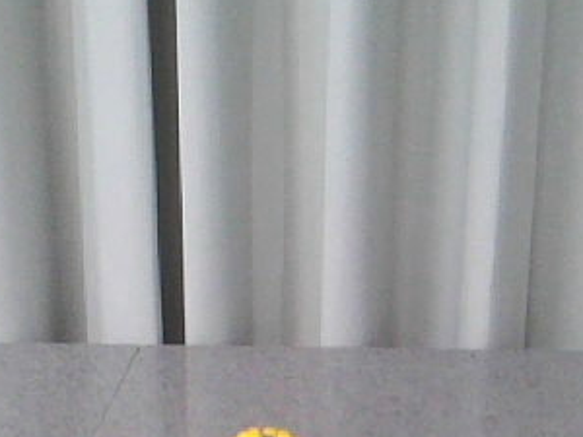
From where the camera stands, is the spot at x=556, y=274 or the spot at x=12, y=420 closer? the spot at x=12, y=420
Is distance camera to the spot at x=428, y=179 smaller than 40 centimetres? no
How far is the spot at x=261, y=148 from where the picture was taken? Write numbers in words. seventy-seven centimetres
Say whether the spot at x=103, y=61 is located less than 50 centimetres from the camera that shot this. no
